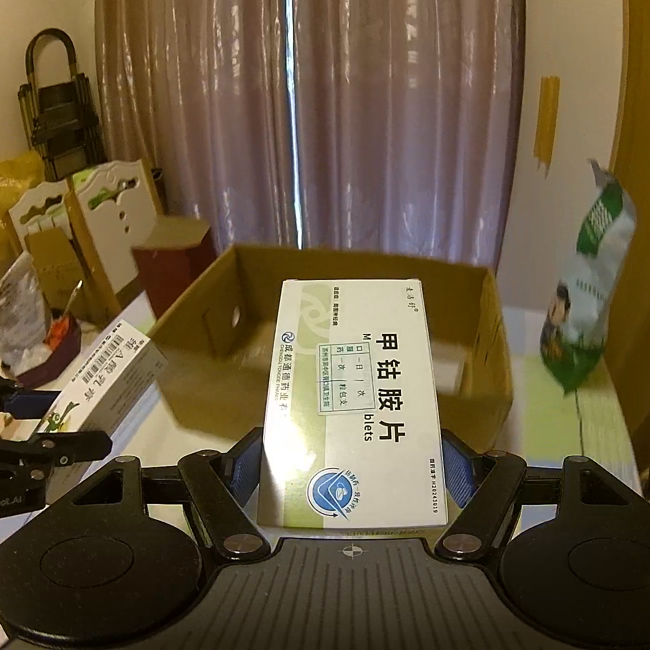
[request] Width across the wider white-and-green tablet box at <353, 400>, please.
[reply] 6.3 centimeters.
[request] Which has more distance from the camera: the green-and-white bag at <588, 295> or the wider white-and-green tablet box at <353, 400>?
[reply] The green-and-white bag.
